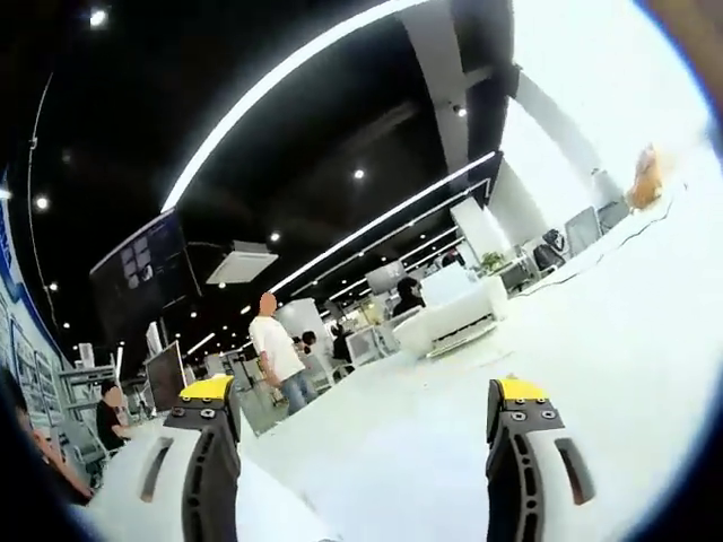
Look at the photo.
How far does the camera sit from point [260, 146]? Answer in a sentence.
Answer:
In camera coordinates, point [260, 146] has a depth of 6.6 ft.
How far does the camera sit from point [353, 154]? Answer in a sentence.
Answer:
In camera coordinates, point [353, 154] has a depth of 8.9 ft.
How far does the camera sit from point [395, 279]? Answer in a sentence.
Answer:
In camera coordinates, point [395, 279] has a depth of 11.3 ft.
